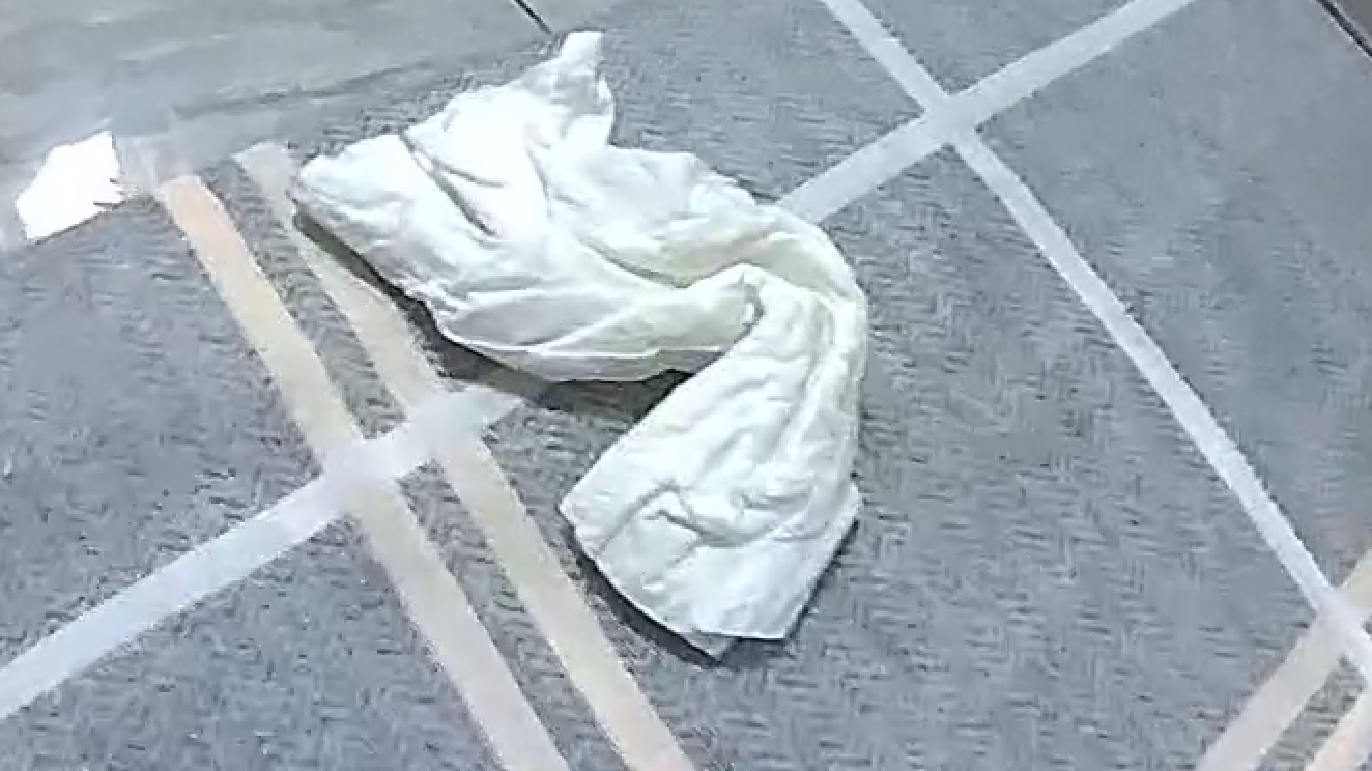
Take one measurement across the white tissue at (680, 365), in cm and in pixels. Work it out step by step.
Physical size ≈ 9.2 cm
Endpoints: (459, 98), (835, 551)
Size in the image = √((835 - 459)² + (551 - 98)²) = 589 px
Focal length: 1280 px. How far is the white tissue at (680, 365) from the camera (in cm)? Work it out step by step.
Distance from the camera = focal length · physical size / size in the image = 1280 · 9.2 / 589 = 20.0 cm
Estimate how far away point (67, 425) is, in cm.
17.9
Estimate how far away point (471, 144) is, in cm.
19.1
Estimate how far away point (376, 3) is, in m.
0.536
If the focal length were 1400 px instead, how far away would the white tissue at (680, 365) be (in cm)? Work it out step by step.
Distance from the camera = focal length · physical size / size in the image = 1400 · 9.2 / 589 = 21.9 cm
